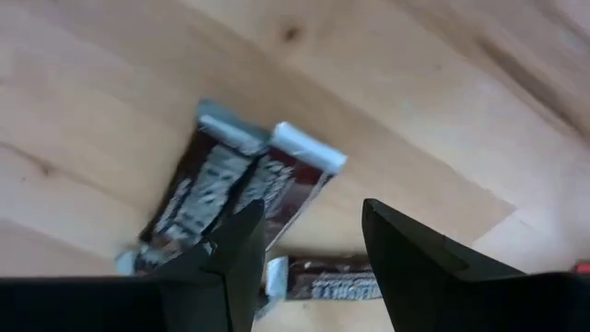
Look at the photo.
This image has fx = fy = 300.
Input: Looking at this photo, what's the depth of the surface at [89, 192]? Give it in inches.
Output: 5.4in
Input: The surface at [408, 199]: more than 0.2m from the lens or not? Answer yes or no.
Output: no
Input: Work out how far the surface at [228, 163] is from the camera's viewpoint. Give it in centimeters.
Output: 11.2cm
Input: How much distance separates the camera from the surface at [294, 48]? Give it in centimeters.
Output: 10.0cm
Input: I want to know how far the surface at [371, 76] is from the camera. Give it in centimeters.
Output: 10.4cm
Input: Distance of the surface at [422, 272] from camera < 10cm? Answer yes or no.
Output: yes
